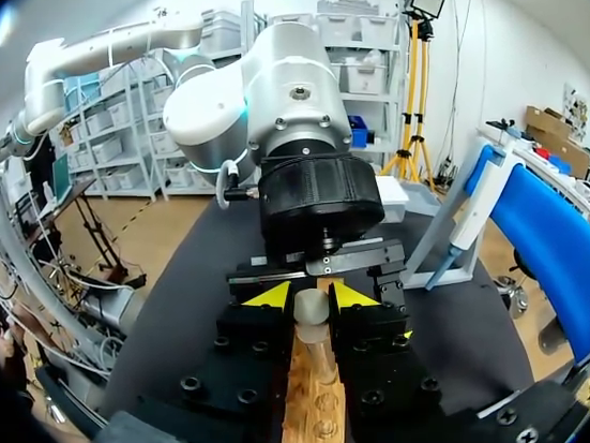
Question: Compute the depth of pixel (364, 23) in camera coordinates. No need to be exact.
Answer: About 1.1 m.

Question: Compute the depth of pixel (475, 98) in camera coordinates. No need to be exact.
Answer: About 1.6 m.

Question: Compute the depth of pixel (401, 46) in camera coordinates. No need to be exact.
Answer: About 1.1 m.

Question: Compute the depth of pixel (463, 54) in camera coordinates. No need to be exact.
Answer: About 1.4 m.

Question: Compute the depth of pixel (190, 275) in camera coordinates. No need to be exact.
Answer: About 0.4 m.

